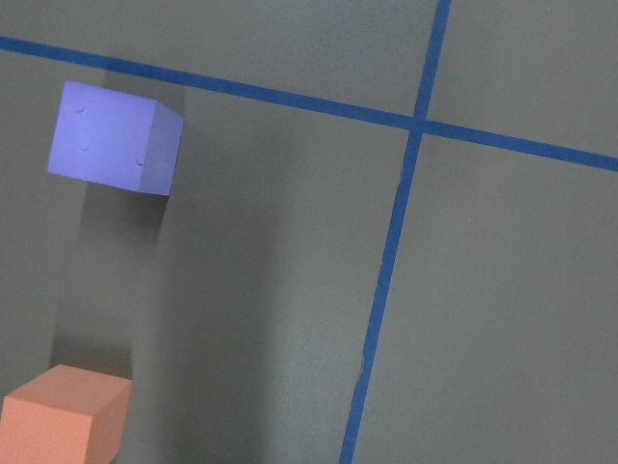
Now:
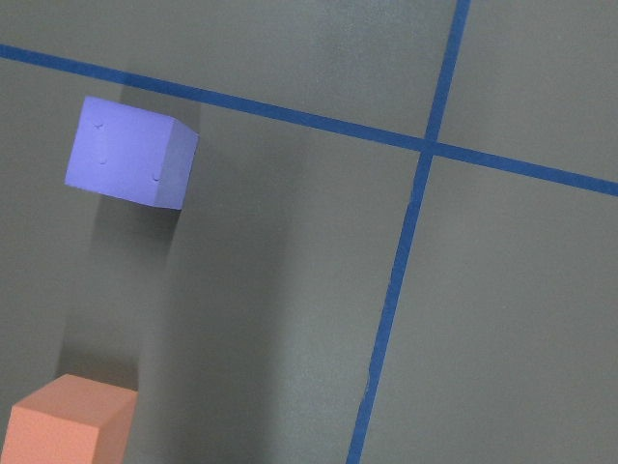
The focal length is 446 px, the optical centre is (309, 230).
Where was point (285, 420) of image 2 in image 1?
[280, 405]
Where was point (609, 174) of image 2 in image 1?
[602, 147]
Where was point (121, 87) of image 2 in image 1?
[103, 72]
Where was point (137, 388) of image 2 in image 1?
[131, 377]
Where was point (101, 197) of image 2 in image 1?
[87, 185]
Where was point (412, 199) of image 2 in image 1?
[403, 179]
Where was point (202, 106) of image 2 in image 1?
[186, 90]
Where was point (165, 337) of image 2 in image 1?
[157, 325]
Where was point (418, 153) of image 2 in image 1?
[407, 131]
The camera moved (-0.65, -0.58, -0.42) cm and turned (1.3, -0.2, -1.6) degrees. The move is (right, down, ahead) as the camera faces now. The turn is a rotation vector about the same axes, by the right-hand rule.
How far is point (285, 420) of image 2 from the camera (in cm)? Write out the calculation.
In image 1: (280, 405)
Lens distortion: small
With the camera's turn undone = (280, 405) rotated by (-1.3, 0.2, 1.6) degrees = (276, 416)
Disparity in x = 276 - 285 = -9 px, too small to triangulate
Depth ≈ 35.4 cm
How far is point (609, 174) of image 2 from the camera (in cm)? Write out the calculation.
In image 1: (602, 147)
Lens distortion: small
With the camera's turn undone = (602, 147) rotated by (-1.3, 0.2, 1.6) degrees = (605, 165)
Disparity in y = 165 - 174 = -9 px, too small to triangulate
Depth ≈ 34.5 cm
